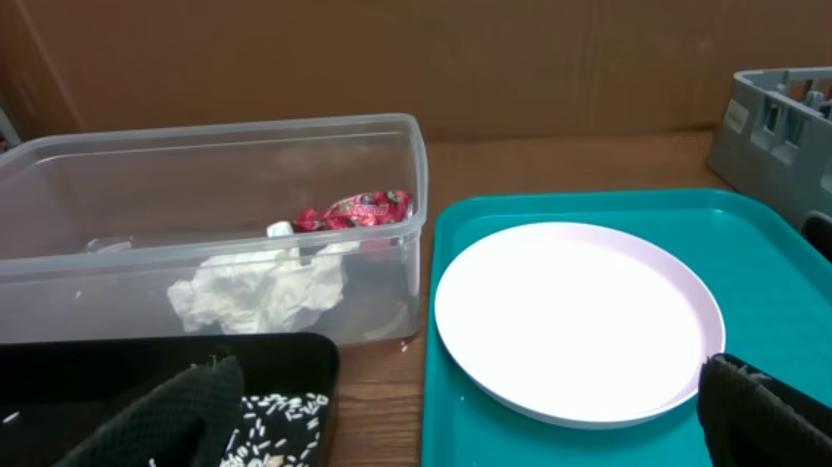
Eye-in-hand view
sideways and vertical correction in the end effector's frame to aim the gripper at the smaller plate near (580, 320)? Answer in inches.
Move 3.0 inches to the right and 5.7 inches down.
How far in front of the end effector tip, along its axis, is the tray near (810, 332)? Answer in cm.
About 18.1 centimeters, forward only.
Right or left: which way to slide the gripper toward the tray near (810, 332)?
Hmm, right.
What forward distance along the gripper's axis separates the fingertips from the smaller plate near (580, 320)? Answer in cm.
Something like 19.1 centimeters.
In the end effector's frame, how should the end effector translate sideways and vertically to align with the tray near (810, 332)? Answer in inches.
In the gripper frame, pointing the fingers straight at the tray near (810, 332) calls for a shift of 9.1 inches to the right and 5.8 inches down.
